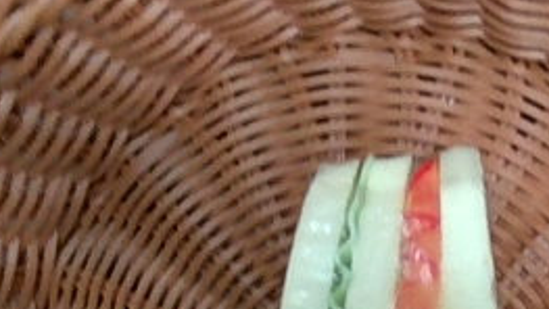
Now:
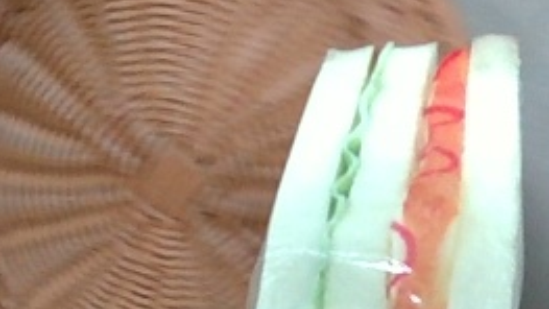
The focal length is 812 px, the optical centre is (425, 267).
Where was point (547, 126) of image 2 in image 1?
out of view
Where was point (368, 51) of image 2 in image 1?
moved
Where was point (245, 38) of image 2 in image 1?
[535, 216]
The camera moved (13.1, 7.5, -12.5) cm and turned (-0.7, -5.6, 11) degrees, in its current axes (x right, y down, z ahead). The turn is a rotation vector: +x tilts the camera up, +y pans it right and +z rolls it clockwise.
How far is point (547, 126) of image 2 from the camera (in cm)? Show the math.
In image 1: out of view, so can't triangulate
Depth by eye ≈ 35.8 cm
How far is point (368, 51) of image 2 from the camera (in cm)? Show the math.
In image 1: it moved, so can't triangulate
Depth by eye ≈ 18.9 cm
